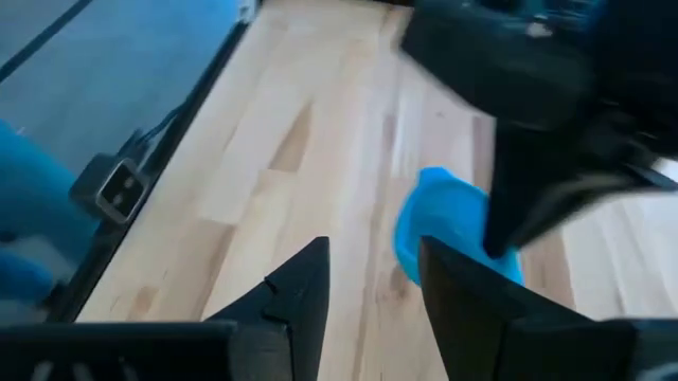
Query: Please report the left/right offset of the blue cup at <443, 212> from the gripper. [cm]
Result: 4.1 cm to the right
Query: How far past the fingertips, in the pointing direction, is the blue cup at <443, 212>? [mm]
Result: 72 mm
